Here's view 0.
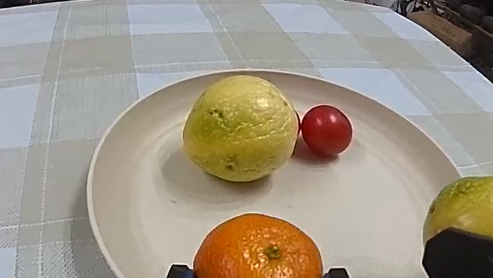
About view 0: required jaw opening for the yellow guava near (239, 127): 6.3 cm
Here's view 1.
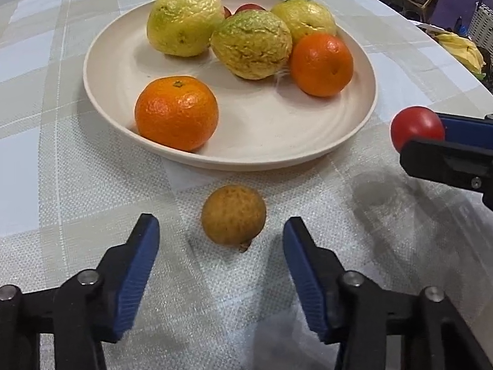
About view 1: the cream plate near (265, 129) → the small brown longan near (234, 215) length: 8.4 cm
